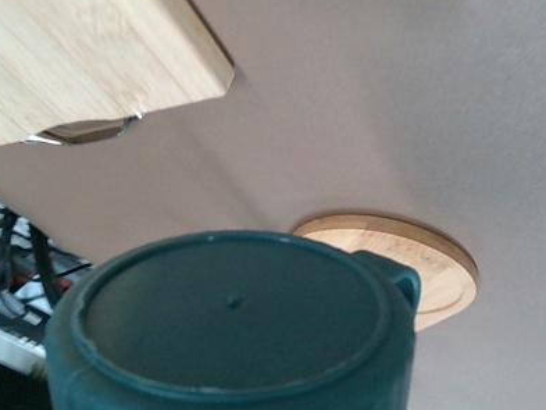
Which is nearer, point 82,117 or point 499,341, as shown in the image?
point 82,117

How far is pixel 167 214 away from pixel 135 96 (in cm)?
15.6

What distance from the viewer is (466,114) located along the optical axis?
0.813 ft

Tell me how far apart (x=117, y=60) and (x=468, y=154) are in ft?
0.579

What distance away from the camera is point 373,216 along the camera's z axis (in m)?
0.339

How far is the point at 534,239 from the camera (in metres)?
0.315

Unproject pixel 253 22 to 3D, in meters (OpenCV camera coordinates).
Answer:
(-0.008, -0.078, 0.238)

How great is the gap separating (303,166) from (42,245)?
33.0 centimetres

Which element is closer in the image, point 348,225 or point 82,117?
point 82,117

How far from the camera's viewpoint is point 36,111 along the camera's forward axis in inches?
12.36

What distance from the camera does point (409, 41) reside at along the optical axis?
0.731ft

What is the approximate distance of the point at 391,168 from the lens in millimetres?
296

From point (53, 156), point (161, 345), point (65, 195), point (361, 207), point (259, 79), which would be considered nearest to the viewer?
point (161, 345)

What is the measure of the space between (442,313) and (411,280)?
0.274 meters

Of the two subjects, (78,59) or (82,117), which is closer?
(78,59)

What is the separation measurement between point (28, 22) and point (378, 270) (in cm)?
21.5

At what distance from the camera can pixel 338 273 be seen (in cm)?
11.8

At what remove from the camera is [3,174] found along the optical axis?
0.439 m

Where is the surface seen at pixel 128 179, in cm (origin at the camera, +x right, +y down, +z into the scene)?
(-10.4, -1.8, 38.9)

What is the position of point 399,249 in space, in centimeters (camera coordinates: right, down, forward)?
(8.2, 2.9, 34.6)

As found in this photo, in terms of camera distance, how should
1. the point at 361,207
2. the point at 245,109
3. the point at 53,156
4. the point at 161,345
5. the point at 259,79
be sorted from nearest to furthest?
the point at 161,345 → the point at 259,79 → the point at 245,109 → the point at 361,207 → the point at 53,156

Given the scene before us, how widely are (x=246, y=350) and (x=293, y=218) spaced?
0.911ft

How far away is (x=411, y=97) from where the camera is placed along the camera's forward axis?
0.249m
